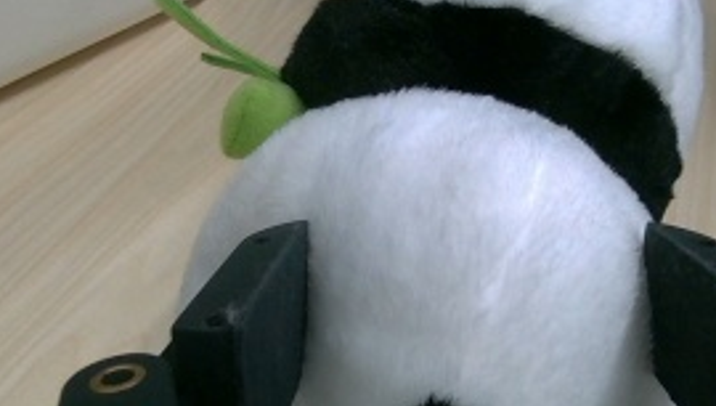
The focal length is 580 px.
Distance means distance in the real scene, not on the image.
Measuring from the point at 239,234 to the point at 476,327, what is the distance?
0.154 feet

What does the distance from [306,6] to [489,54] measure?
25.8 centimetres

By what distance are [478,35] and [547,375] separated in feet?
0.234

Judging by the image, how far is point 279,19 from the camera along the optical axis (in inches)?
13.59

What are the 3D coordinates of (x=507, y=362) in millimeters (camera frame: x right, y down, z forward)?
(22, 23, 82)

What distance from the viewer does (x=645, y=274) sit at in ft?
0.298

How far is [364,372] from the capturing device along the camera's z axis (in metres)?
0.089

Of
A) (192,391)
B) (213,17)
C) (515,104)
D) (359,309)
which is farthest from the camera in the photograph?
(213,17)

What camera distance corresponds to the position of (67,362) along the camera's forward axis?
207 millimetres

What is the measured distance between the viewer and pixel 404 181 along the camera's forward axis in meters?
0.092

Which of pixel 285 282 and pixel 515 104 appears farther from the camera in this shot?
pixel 515 104

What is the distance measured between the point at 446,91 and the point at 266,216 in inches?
1.61

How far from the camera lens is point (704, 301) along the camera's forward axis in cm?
7.4

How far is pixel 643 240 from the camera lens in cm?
9.4

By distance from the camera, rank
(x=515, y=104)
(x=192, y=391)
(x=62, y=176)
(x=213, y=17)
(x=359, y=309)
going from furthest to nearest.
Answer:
(x=213, y=17) → (x=62, y=176) → (x=515, y=104) → (x=359, y=309) → (x=192, y=391)

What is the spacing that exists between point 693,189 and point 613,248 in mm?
232

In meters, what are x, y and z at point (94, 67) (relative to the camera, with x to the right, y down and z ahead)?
(-0.130, -0.067, 0.305)

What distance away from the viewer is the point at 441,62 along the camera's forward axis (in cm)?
12.0

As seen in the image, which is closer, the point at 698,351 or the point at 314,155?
the point at 698,351

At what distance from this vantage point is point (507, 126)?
0.315 ft

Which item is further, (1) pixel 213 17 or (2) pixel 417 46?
(1) pixel 213 17

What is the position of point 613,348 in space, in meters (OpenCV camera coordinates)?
(0.040, 0.023, 0.085)

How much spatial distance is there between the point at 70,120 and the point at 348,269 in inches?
9.18
